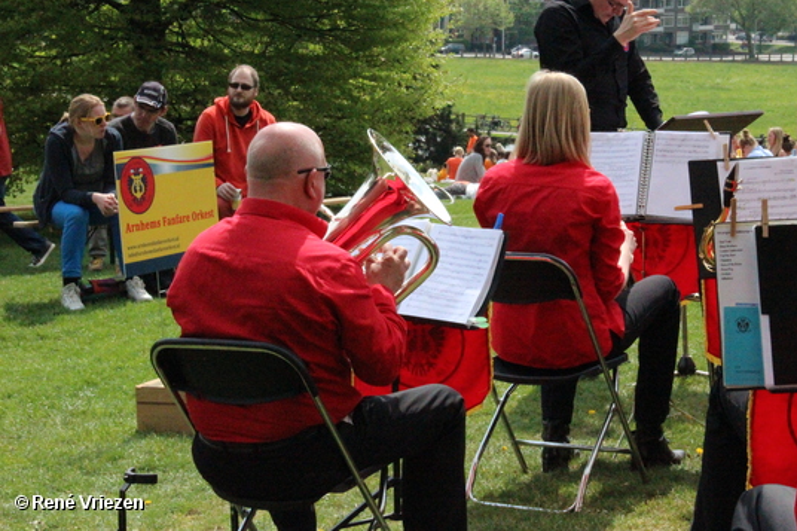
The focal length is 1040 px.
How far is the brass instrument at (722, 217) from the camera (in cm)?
355.7
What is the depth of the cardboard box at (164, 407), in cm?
519.1
